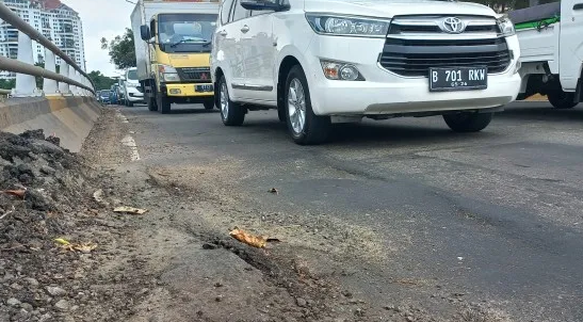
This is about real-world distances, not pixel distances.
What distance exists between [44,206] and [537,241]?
2375mm

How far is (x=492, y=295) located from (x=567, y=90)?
639cm

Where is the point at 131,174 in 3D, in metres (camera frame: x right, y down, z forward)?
(-1.19, 0.10, 4.62)

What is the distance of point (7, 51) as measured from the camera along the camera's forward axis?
19.0 ft

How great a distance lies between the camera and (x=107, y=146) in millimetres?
6776

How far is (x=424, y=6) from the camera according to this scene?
5.59 metres

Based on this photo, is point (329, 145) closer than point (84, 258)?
No

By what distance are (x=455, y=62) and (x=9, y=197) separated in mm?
4000

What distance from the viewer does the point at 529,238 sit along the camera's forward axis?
2.86 meters

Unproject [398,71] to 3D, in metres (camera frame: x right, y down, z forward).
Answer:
(0.95, -0.79, 5.42)

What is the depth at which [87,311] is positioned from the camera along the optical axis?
6.78ft

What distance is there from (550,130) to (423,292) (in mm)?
4990

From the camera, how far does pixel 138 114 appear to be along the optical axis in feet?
50.8

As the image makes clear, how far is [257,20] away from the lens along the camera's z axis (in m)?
7.11

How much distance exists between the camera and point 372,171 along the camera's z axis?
4546 mm

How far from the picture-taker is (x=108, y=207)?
3.53 meters

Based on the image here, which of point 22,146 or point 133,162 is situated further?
point 133,162

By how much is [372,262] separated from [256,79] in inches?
195

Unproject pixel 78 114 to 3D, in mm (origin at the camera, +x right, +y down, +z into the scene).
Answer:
(-2882, -625, 8474)

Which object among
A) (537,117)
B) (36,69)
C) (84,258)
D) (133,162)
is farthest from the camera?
(537,117)

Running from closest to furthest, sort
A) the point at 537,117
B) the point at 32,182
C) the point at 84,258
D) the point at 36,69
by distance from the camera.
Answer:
the point at 84,258 < the point at 32,182 < the point at 36,69 < the point at 537,117

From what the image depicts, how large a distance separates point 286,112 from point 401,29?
170 cm

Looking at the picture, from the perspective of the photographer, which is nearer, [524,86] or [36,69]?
[36,69]
